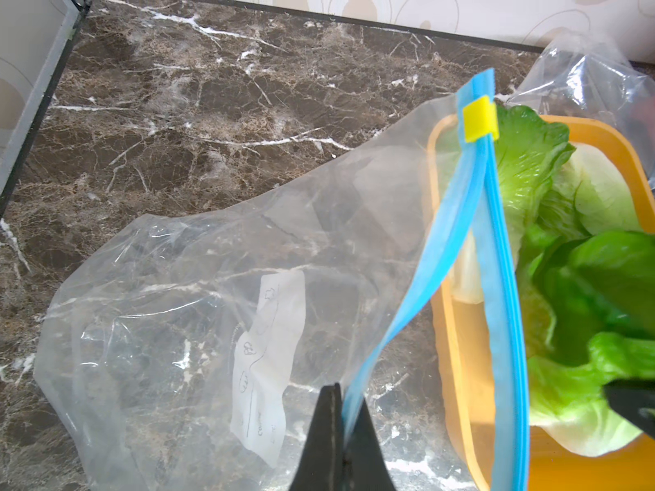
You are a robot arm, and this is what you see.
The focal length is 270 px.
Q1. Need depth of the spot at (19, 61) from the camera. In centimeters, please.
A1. Roughly 38.9 cm

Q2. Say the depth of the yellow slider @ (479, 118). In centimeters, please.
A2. Roughly 8.6 cm

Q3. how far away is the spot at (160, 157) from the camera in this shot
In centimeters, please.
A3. Roughly 34.5 cm

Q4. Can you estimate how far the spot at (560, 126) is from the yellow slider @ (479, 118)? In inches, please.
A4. Roughly 9.5 in

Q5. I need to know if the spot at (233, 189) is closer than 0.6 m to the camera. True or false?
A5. True

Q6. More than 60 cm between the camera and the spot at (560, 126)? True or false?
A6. False

